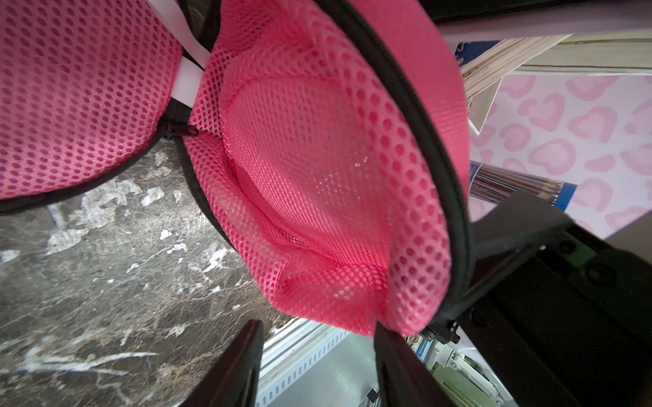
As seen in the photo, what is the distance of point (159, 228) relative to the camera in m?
0.17

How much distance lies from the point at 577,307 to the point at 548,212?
0.117 ft

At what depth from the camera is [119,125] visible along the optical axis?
0.435 ft

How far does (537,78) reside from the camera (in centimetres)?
48.6

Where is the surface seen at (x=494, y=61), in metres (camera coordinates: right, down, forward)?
(0.146, -0.110, 0.189)

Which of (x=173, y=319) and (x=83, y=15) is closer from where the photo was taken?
(x=83, y=15)

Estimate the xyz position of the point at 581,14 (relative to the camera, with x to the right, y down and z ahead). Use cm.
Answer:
(11.1, -7.5, 9.6)

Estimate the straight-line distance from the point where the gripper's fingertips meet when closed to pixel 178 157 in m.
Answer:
0.14

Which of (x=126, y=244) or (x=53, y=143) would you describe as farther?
(x=126, y=244)

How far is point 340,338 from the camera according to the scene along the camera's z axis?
441 mm

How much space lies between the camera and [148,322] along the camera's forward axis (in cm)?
19.0

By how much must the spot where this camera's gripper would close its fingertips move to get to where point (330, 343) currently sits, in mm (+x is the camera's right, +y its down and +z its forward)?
(22, 190, 324)

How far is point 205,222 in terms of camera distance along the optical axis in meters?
0.19

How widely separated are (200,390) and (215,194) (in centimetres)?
9.6

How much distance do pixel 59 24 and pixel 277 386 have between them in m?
0.42

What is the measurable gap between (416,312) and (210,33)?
0.19m

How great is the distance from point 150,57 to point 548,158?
27.89 inches

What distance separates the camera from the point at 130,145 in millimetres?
141

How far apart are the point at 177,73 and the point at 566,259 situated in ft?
0.72

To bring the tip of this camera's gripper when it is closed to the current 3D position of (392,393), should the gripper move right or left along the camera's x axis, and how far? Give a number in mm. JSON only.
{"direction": "right", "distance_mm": 25}

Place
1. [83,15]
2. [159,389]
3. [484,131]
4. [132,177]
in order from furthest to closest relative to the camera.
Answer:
[484,131] → [159,389] → [132,177] → [83,15]

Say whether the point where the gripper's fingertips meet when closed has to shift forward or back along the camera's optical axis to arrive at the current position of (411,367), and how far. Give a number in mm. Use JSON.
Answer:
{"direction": "back", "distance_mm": 28}

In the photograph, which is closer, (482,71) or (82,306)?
(82,306)

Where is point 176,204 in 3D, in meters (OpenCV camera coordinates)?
(-0.108, 0.001, 0.173)

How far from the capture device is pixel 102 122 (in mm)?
127

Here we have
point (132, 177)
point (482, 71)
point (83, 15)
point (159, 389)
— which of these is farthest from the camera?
point (159, 389)

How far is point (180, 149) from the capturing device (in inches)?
6.12
